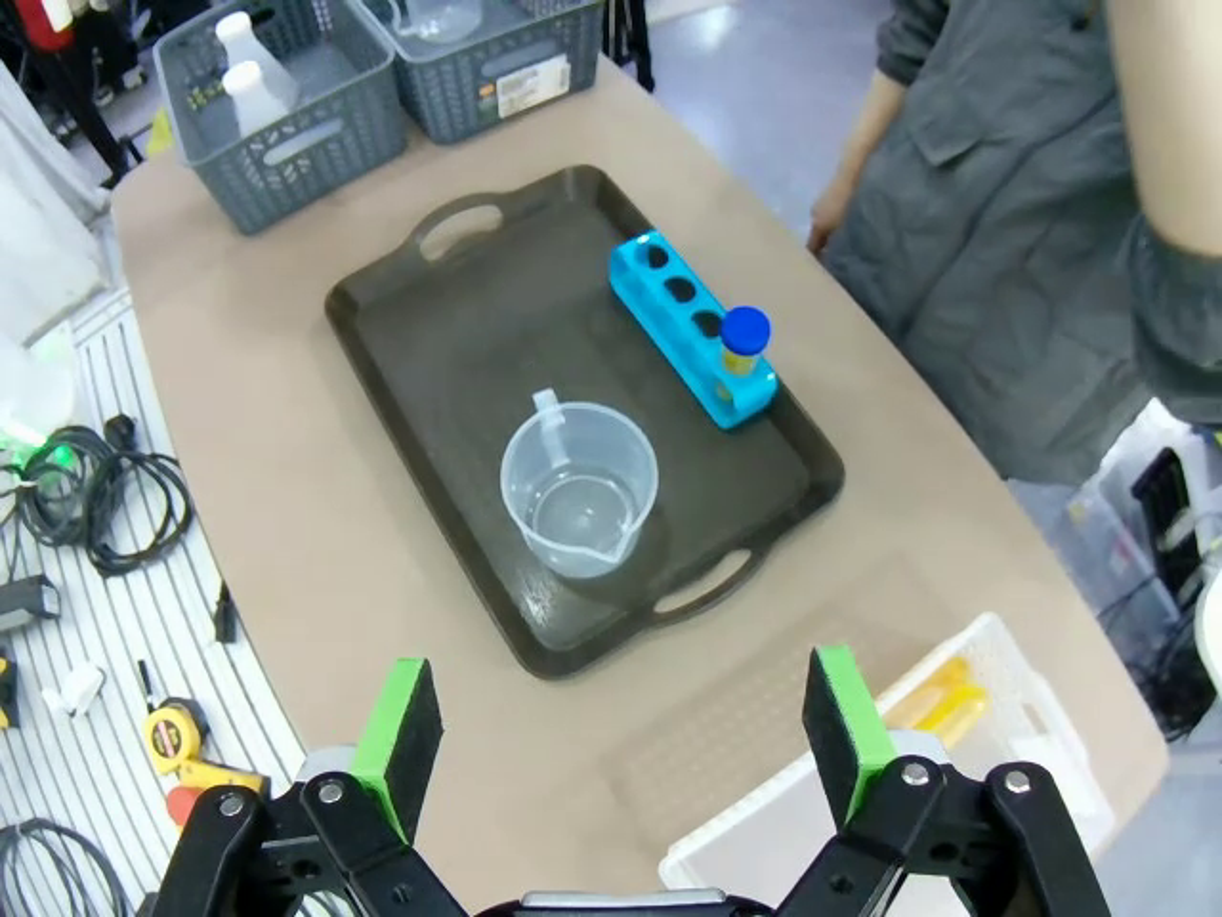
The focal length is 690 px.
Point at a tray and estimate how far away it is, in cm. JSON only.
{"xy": [455, 329], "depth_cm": 57.9}
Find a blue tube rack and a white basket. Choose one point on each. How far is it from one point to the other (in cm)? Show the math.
Blue tube rack: at (676, 310), depth ≈ 52.1 cm
White basket: at (753, 851), depth ≈ 44.6 cm
Difference across the image ≈ 40.3 cm
Depth difference = 52.1 - 44.6 = 7.5 cm
Straight-line distance = √(difference across the image² + depth difference²) = √(40.3² + 7.5²) = 41.0 cm
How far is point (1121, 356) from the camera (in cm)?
44.2
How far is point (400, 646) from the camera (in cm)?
49.3
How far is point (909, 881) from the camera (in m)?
0.43
